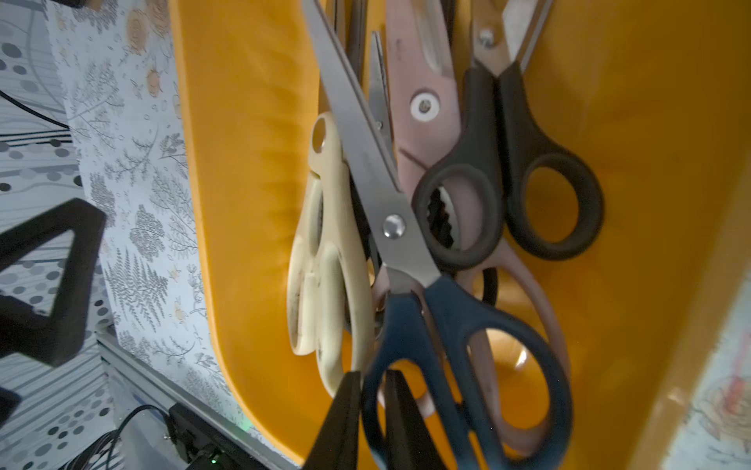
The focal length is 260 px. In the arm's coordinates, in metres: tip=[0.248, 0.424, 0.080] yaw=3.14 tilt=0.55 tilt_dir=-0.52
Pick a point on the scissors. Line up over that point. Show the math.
Scissors: pixel (509, 149)
Going straight down, the gripper lands at: (373, 385)
Gap right in the picture ≈ 0.036 m
Gap up in the picture ≈ 0.077 m
Picture right, in the arm's axes = (cos(yaw), sin(yaw)) = (cos(3.14), sin(3.14)) = (-1.000, 0.002)
Picture up, in the arm's axes = (-sin(yaw), cos(yaw)) = (-0.002, -1.000)
Move = gap right × picture right + gap up × picture up = 0.036 × (-1.000, 0.002) + 0.077 × (-0.002, -1.000) = (-0.036, -0.077) m
Target = tip + move = (0.248, 0.424) + (-0.036, -0.077) = (0.212, 0.347) m
Length of the move = √((-0.036)² + (-0.077)²) = 0.085 m
Lined up before moving (within 0.02 m)? 0.085 ≥ 0.02, so no
